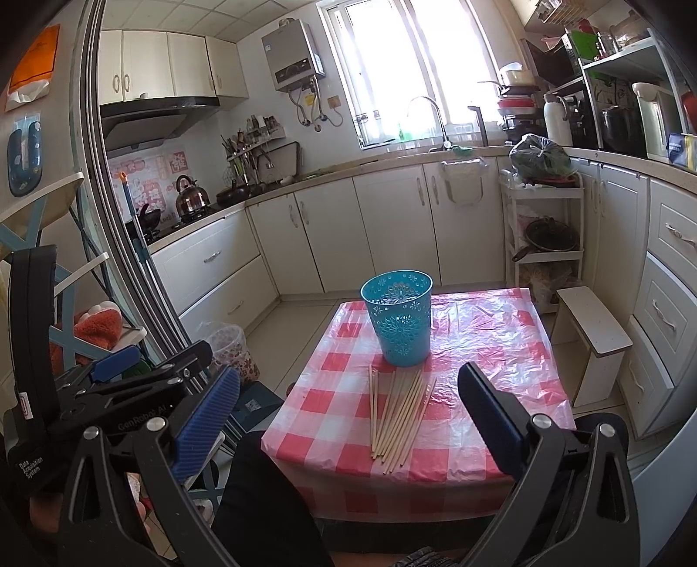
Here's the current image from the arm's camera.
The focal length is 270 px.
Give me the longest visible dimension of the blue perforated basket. 19.1 centimeters
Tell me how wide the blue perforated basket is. 11.1 centimeters
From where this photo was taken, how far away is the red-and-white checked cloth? 40.3 centimeters
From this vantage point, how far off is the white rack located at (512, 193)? 86.1 centimeters
